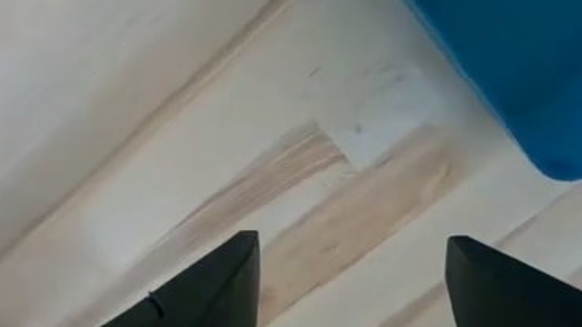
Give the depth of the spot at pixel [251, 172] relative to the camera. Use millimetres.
298 millimetres
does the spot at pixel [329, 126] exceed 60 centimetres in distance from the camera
No
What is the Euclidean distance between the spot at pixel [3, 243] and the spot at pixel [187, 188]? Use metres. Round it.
0.12 metres
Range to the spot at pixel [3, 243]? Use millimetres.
318 millimetres
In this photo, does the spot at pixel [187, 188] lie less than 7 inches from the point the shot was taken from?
No
